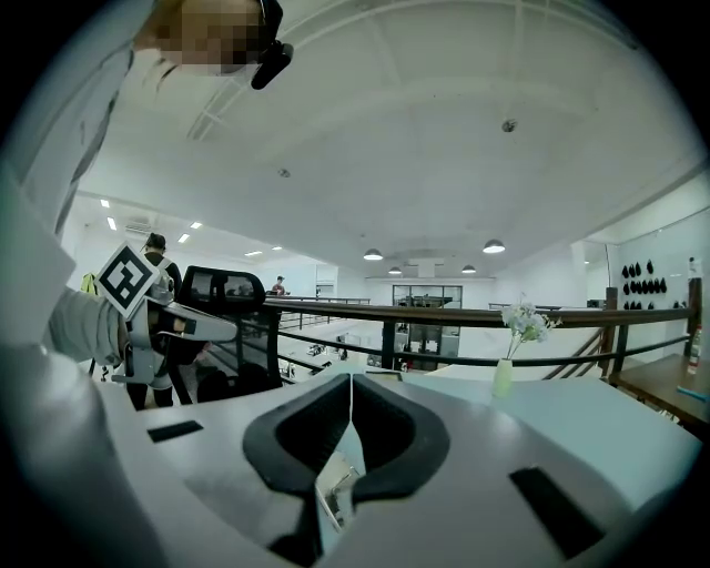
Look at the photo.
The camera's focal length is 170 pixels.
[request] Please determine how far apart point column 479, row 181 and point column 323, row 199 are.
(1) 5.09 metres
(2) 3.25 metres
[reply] 2
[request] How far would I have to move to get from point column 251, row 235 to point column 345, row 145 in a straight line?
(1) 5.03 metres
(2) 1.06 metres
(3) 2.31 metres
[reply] 3
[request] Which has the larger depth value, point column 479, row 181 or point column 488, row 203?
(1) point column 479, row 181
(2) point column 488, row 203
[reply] 2
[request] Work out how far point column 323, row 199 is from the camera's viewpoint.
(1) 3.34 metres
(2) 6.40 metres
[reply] 1
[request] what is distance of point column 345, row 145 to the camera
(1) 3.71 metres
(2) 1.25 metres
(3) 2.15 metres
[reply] 3
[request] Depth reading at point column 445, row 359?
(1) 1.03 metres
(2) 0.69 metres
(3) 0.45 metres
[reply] 2
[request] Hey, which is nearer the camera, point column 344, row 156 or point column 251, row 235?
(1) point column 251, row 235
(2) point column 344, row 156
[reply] 2
